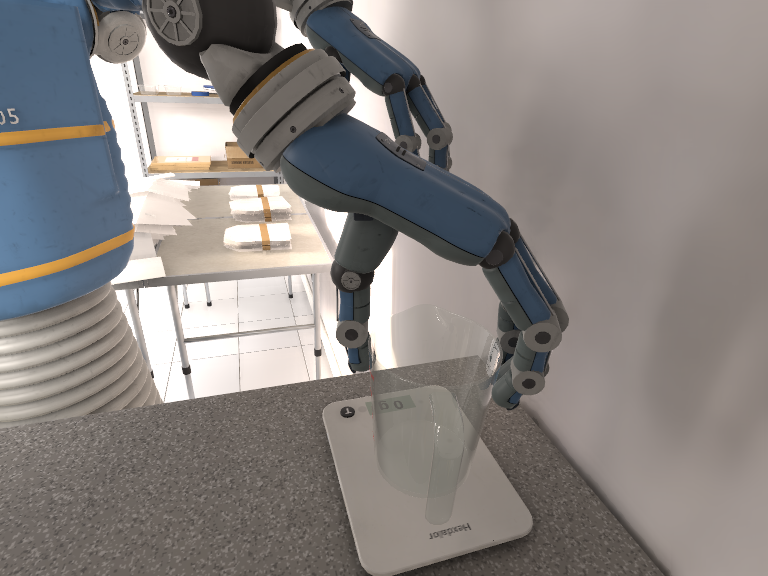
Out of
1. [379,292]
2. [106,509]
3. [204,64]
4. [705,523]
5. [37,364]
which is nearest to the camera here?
[204,64]

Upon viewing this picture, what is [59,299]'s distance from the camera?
0.832m

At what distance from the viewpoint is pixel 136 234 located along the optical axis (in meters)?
1.517

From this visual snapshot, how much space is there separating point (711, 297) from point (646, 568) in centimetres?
25.4

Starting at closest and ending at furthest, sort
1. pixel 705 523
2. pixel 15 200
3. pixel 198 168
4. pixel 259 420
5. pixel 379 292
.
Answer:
pixel 705 523 → pixel 259 420 → pixel 15 200 → pixel 379 292 → pixel 198 168

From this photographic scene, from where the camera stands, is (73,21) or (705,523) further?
(73,21)

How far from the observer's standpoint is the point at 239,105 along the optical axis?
28.3 cm

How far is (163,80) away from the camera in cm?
322.1

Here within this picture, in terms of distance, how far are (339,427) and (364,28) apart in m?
0.517

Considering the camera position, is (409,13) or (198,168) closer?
(409,13)

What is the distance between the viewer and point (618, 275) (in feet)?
1.389

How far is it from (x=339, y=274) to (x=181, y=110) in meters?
3.578

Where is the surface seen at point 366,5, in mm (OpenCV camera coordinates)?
(-44, -707, 1101)

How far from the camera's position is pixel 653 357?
394 millimetres

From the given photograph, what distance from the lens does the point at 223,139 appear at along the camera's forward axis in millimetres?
3508

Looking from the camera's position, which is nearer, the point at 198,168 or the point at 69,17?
the point at 69,17

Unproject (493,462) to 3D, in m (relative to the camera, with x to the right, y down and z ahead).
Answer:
(0.119, 0.189, 0.477)

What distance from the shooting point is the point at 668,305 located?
375 millimetres

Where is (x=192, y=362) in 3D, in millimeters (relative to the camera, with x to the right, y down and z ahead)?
(-926, 360, 2129)

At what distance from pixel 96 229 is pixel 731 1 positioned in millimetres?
1015

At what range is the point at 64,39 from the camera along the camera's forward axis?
0.781 meters

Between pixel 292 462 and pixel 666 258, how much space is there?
42.1 centimetres

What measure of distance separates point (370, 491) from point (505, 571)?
139 millimetres
